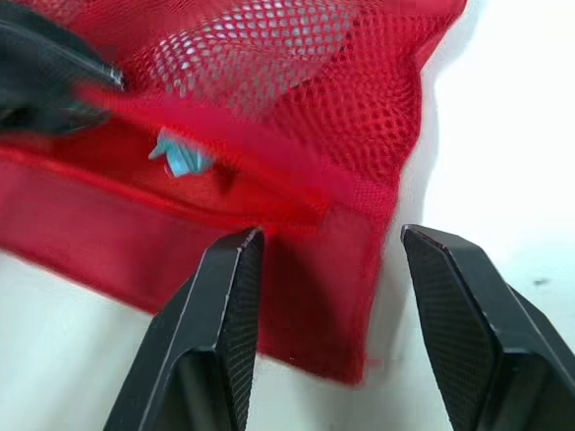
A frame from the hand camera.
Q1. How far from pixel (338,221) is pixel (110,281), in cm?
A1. ~7.4 centimeters.

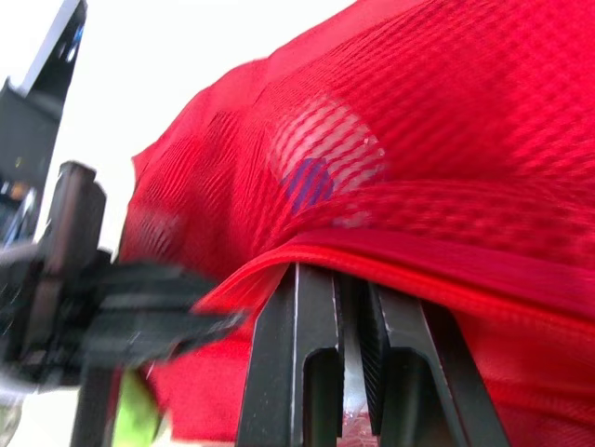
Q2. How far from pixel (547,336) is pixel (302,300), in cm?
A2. ~4.1 centimeters.

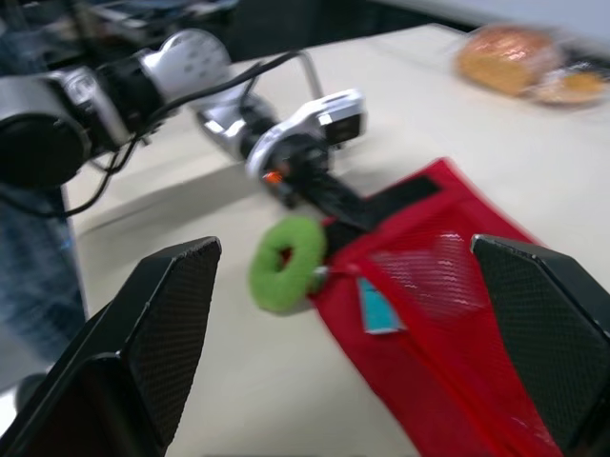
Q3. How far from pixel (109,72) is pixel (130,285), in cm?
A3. ~29.1 centimeters.

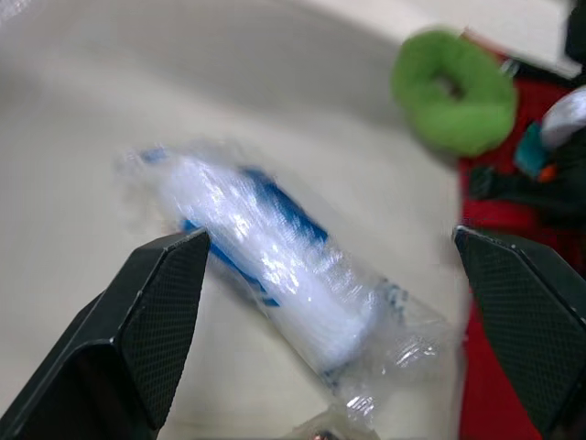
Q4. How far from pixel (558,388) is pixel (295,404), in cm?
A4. ~8.7 centimeters.

